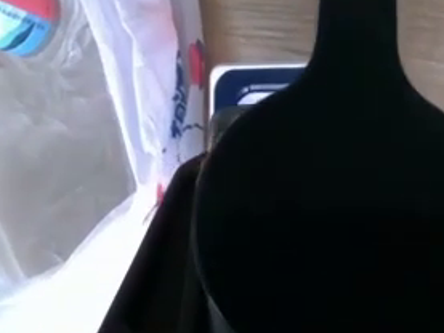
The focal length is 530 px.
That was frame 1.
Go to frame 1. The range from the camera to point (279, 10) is 33.1 centimeters.
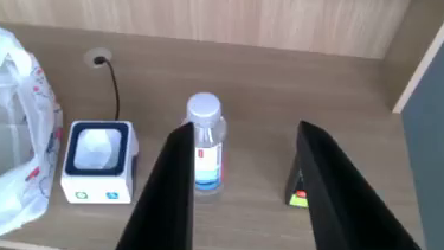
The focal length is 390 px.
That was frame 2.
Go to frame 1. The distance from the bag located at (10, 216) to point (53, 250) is 4.4 centimeters.
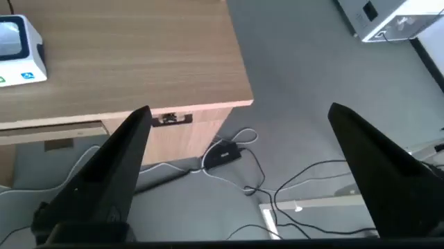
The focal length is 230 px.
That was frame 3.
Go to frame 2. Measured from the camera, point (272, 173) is 55.1 centimeters away.
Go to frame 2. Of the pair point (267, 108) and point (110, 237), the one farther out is point (267, 108).
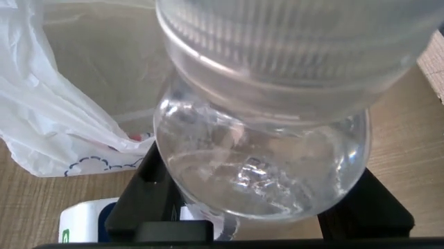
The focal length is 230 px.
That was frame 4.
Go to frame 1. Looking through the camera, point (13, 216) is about 41.1 centimeters away.
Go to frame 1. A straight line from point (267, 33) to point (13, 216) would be 24.2 centimeters long.
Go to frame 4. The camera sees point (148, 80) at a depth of 31.2 centimeters.
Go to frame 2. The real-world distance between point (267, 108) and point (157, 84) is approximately 18.5 centimeters.
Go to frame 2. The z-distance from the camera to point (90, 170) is 48.5 centimeters.
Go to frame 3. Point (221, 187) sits 118.6 centimeters from the camera.
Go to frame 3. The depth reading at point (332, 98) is 162.8 centimeters.
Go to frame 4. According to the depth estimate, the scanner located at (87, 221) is 16.3 centimeters from the camera.
